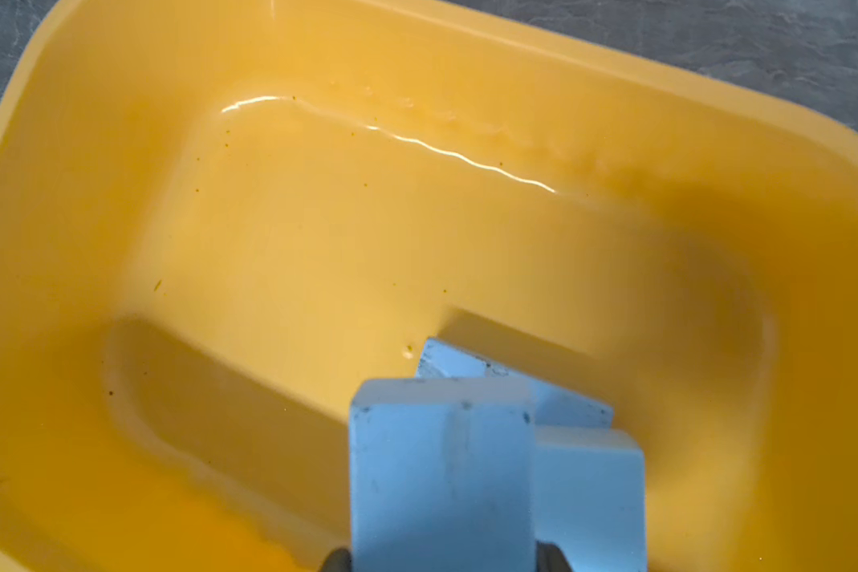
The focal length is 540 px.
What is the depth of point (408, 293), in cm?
18.9
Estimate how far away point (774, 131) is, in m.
0.12
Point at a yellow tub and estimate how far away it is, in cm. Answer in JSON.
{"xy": [294, 170], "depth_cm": 20.2}
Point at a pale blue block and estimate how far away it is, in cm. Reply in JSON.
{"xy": [444, 551], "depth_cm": 8.2}
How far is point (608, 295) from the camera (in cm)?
17.6
